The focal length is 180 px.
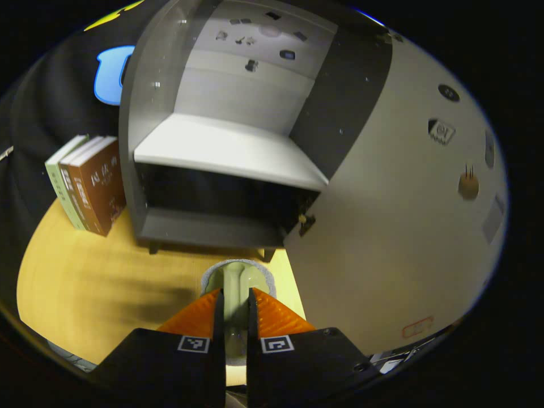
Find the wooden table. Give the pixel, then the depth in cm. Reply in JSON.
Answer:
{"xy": [100, 294], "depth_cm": 22.5}

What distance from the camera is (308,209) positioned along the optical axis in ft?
1.282

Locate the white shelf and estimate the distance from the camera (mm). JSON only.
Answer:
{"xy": [225, 150], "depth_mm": 301}

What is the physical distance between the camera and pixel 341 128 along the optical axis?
1.118ft

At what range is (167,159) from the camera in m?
0.222

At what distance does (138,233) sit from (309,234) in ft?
1.199

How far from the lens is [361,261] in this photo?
252mm

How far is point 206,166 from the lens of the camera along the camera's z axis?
0.824 ft

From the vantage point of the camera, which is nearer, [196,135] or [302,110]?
[196,135]

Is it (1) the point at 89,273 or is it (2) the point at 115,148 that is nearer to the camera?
(1) the point at 89,273

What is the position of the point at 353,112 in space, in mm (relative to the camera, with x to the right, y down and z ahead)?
(178, -207, 301)

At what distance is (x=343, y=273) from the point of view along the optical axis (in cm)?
27.7

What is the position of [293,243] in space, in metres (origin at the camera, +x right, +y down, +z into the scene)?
(0.053, 0.106, 0.420)

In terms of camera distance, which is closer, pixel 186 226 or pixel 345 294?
pixel 345 294

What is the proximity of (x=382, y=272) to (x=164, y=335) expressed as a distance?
27.0cm

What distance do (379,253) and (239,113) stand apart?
0.512 m

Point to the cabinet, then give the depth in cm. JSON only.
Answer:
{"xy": [191, 221], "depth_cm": 38.4}

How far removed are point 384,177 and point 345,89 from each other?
0.878 ft

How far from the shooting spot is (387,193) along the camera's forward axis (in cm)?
22.9

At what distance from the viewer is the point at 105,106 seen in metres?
0.346
